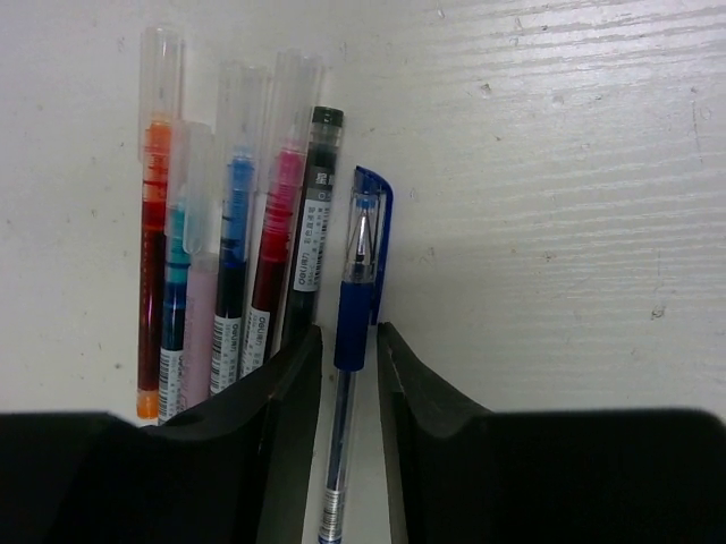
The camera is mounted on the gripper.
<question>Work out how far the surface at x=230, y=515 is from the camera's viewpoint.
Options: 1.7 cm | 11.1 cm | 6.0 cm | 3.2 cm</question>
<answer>6.0 cm</answer>
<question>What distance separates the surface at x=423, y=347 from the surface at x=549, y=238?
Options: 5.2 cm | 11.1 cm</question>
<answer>5.2 cm</answer>
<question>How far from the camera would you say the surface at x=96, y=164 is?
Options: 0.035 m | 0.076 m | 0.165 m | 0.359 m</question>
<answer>0.165 m</answer>
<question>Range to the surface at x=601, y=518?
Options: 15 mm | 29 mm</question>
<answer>29 mm</answer>
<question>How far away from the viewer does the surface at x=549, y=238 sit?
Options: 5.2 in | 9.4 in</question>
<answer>5.2 in</answer>
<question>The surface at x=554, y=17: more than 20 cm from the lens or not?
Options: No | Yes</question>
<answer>No</answer>
